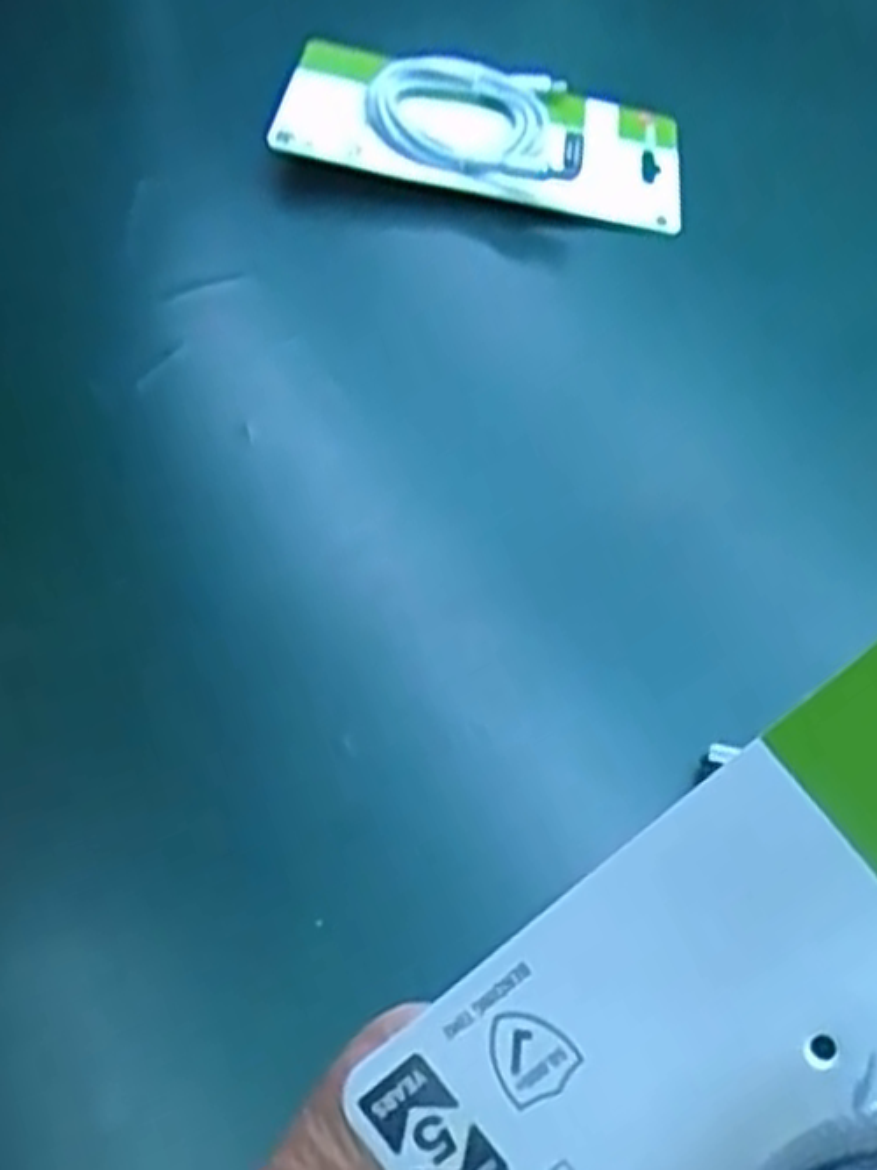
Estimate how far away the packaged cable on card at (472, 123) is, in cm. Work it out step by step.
Edge pixels: (283, 89), (681, 171)
Physical size: about 17.8 cm
Size in pixels = sqrt((681 - 283)^2 + (171 - 89)^2) = 406 px
Focal length: about 1260 px
Distance from the camera = focal length * physical size / size in pixels = 1260 * 17.8 / 406 = 55.2 cm
